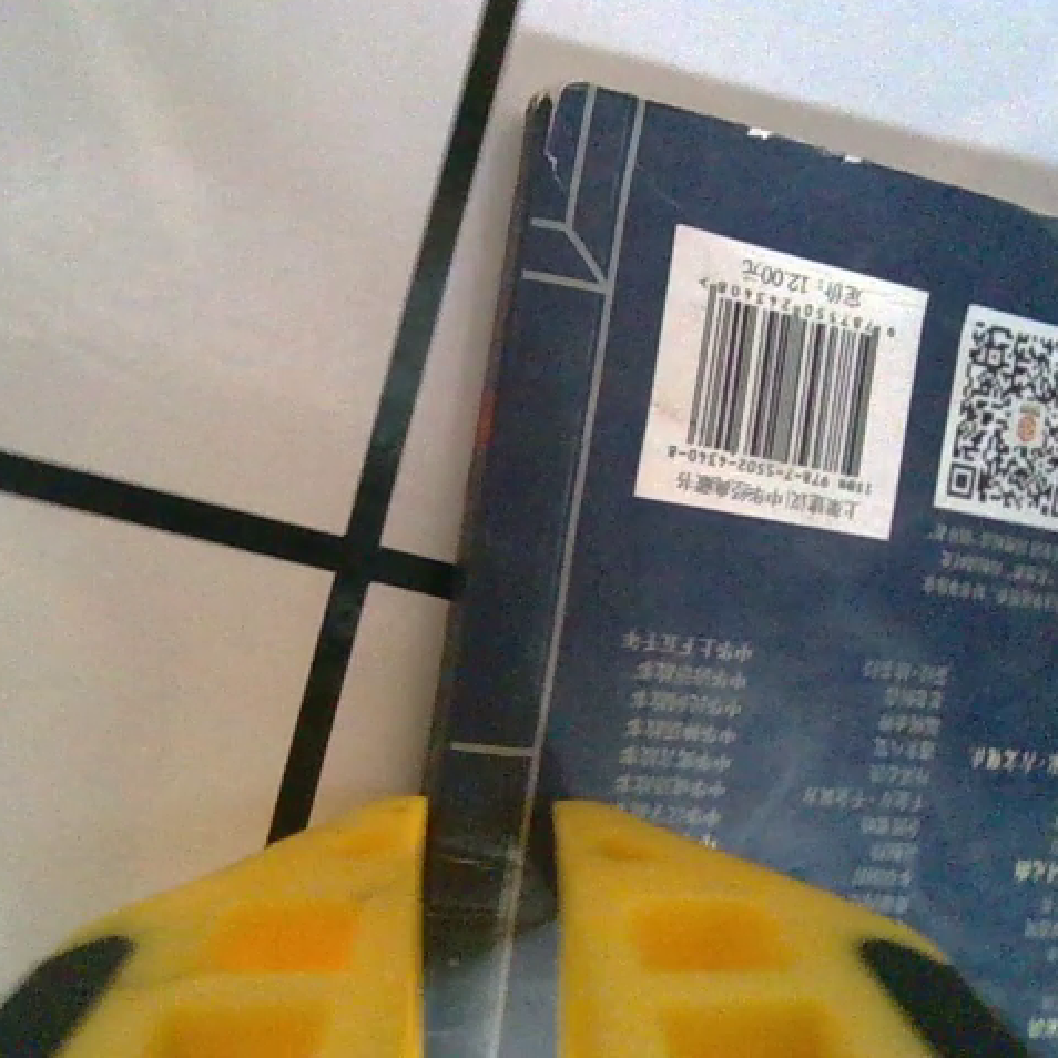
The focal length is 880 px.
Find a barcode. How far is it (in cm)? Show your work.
Pixel: (784, 380)
Opposite edges: (770, 458), (796, 315)
Apparent span = √((796 − 770)² + (458 − 315)²) = 145 px
Physical span ≈ 1.6 cm
Distance from the camera = focal length × physical span ÷ apparent span = 880 × 1.6 ÷ 145 = 9.7 cm
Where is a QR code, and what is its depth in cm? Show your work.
Pixel: (1036, 382)
Opposite edges: (1000, 520), (1049, 327)
Apparent span = √((1049 − 1000)² + (520 − 327)²) = 199 px
Physical span ≈ 2.4 cm
Distance from the camera = focal length × physical span ÷ apparent span = 880 × 2.4 ÷ 199 = 10.6 cm
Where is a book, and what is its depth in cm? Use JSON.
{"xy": [823, 597], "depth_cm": 9.8}
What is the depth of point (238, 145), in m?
0.087
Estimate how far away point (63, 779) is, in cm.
8.5
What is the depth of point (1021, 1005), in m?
0.107
